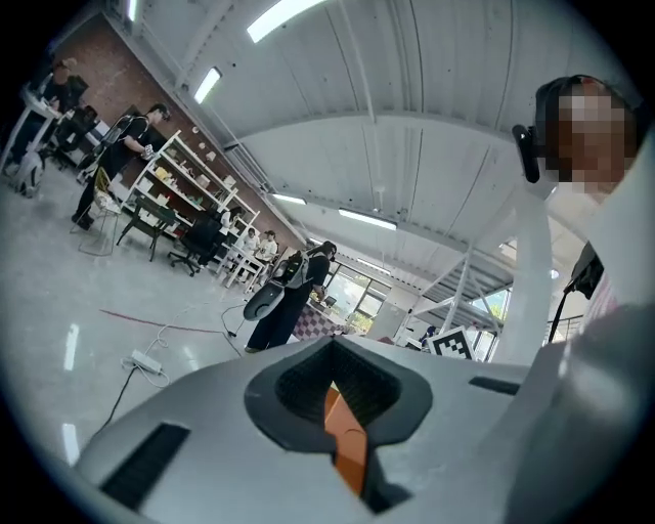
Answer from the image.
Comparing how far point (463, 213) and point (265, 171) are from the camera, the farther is point (265, 171).
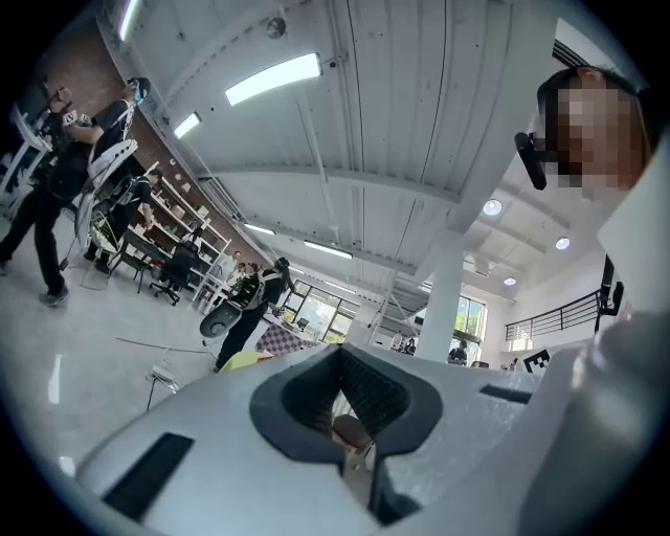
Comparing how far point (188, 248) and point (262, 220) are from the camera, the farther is point (262, 220).
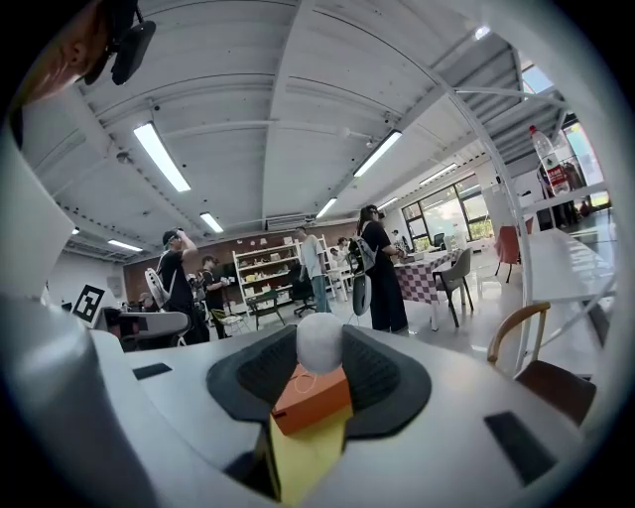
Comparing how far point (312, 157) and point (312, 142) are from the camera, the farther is point (312, 157).
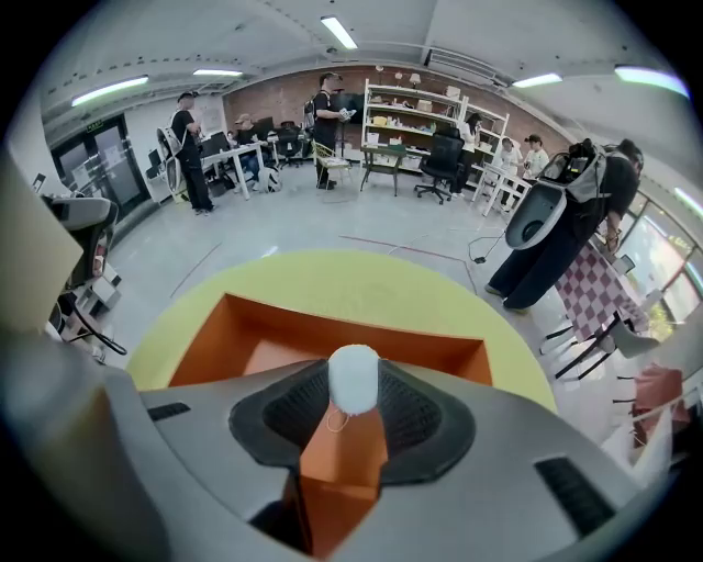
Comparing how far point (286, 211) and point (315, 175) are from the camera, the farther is point (315, 175).
